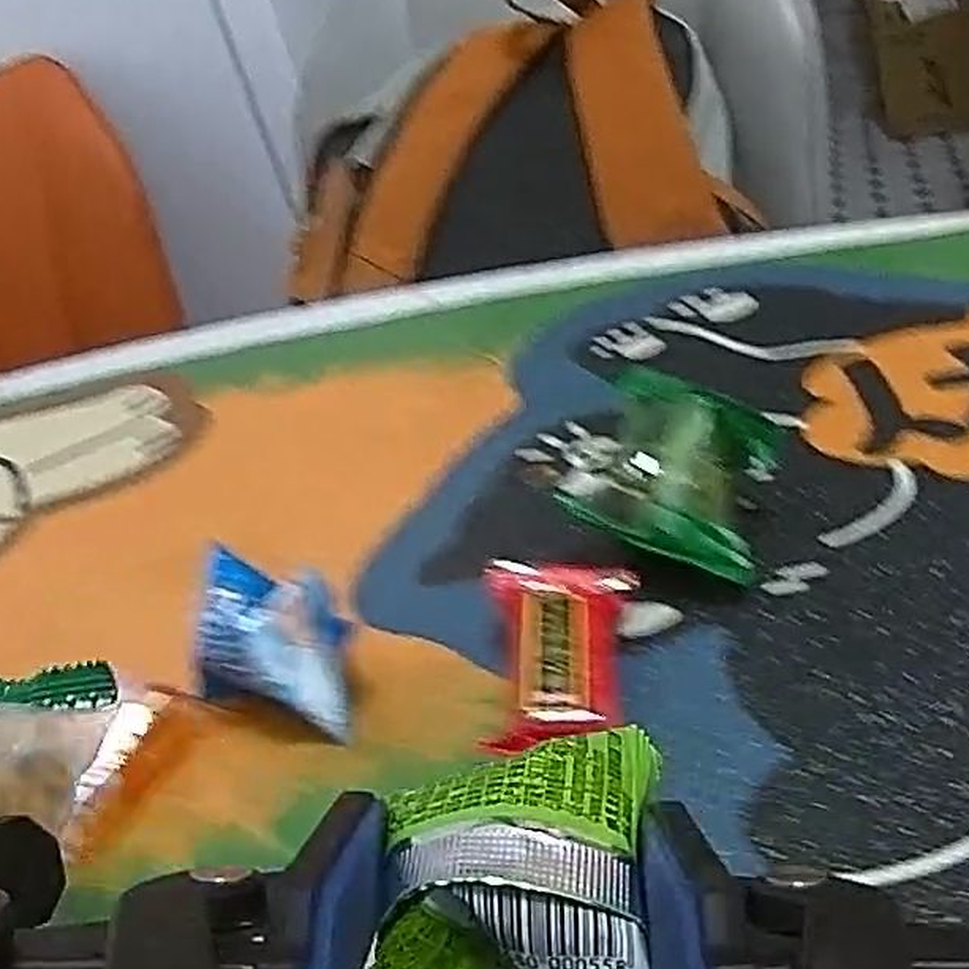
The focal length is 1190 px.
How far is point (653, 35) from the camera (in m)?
0.724
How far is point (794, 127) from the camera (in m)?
0.721
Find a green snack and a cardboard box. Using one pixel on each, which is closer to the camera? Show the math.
Green snack: pixel (688, 449), depth ≈ 29.4 cm
Cardboard box: pixel (925, 7), depth ≈ 241.9 cm
Depths: 29.4 < 241.9
Closer: green snack
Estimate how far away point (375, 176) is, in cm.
82.3
